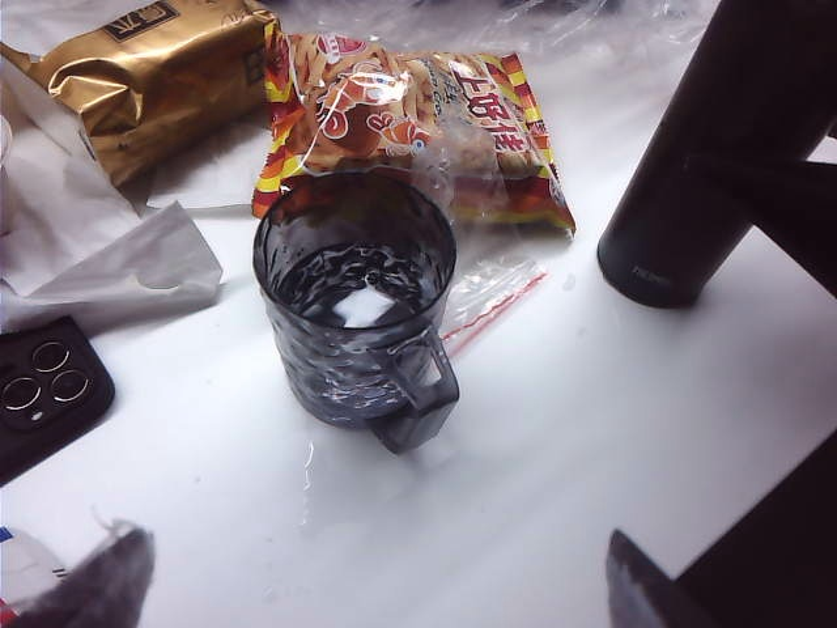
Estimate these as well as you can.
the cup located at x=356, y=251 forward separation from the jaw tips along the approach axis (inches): 7.5
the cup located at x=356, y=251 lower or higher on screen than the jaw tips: higher
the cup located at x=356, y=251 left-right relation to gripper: left
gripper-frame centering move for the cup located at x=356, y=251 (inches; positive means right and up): [-1.0, -1.1]
